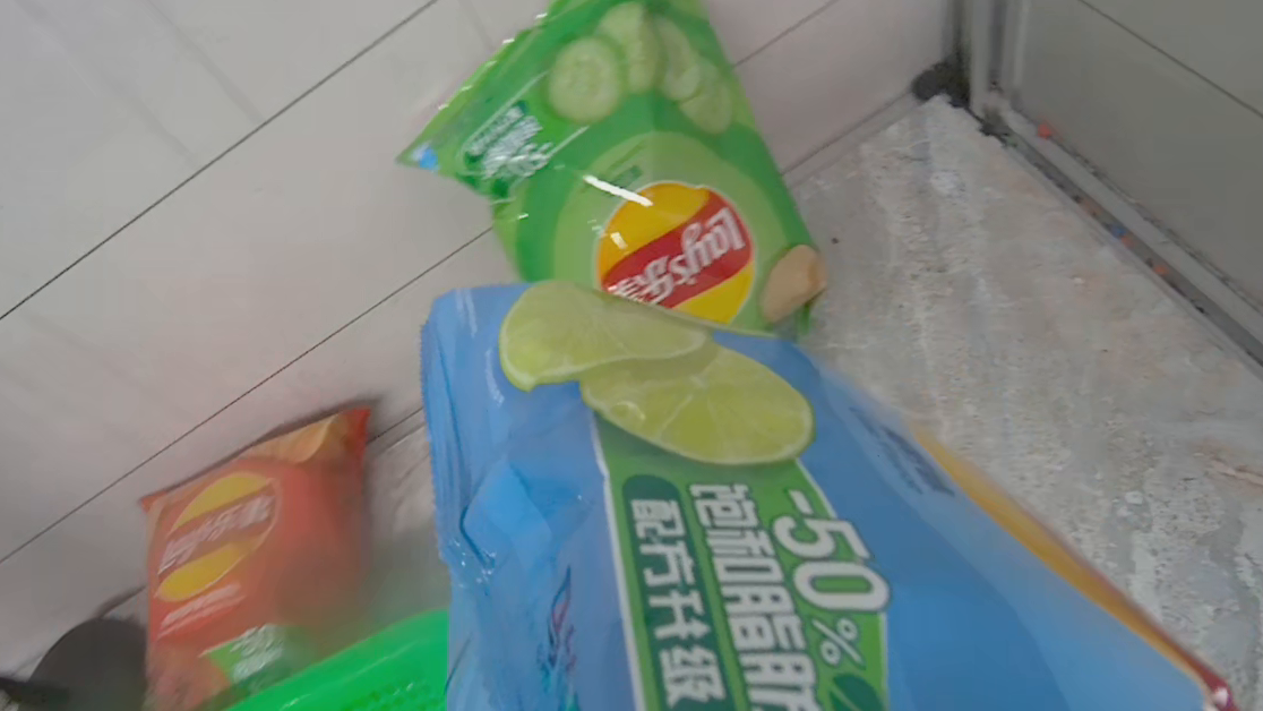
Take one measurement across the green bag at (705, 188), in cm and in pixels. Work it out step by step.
Physical size ≈ 17.9 cm
Opposite edges: (536, 24), (815, 296)
Size in pixels = √((815 − 536)² + (296 − 24)²) = 390 px
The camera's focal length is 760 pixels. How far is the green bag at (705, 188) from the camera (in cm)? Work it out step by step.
Distance from the camera = focal length × physical size / size in pixels = 760 × 17.9 / 390 = 34.9 cm
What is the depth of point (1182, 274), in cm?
38.0
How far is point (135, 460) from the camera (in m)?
0.478
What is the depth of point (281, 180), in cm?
38.5
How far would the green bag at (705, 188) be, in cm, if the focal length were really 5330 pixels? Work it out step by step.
Distance from the camera = focal length × physical size / size in pixels = 5330 × 17.9 / 390 = 244.6 cm
